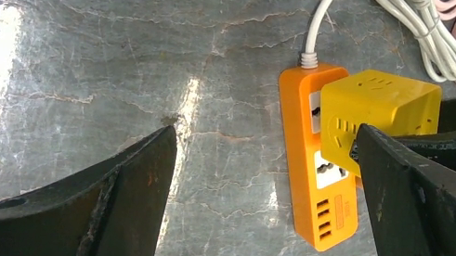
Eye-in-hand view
Operator: Which way, right or left, should a helper shove the orange power strip, as seen by the camera, so the gap between it and the gripper shrinks?
Robot: left
Operator: Splitting the image down the middle, would the left piece hold less or more of the orange power strip than the right piece?
Robot: less
